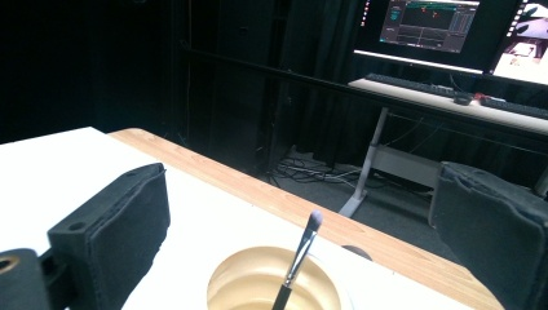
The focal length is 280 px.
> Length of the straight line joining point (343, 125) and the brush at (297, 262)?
roughly 194.8 centimeters
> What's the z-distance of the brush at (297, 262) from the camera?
roughly 18.7 centimeters
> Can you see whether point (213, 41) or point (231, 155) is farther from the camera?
point (231, 155)
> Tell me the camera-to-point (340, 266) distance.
roughly 32.8 centimeters
